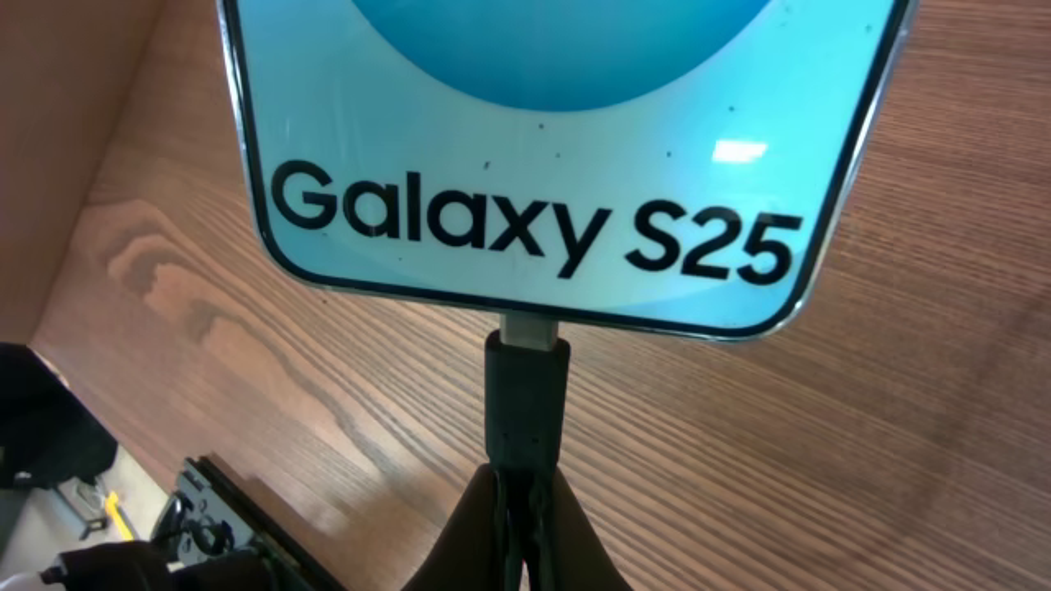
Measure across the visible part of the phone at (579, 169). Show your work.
Real span ≈ 7.2 cm
Edge pixels: (245, 169), (856, 169)
Span in the image = 856 − 245 = 611 px
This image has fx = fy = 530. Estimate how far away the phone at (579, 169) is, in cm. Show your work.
Depth = focal length × real span ÷ span in the image = 530 × 7.2 ÷ 611 = 6.2 cm
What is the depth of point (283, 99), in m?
0.062
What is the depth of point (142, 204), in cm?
60.6
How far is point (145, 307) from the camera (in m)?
0.569
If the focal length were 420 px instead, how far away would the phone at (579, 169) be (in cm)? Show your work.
Depth = focal length × real span ÷ span in the image = 420 × 7.2 ÷ 611 = 4.9 cm
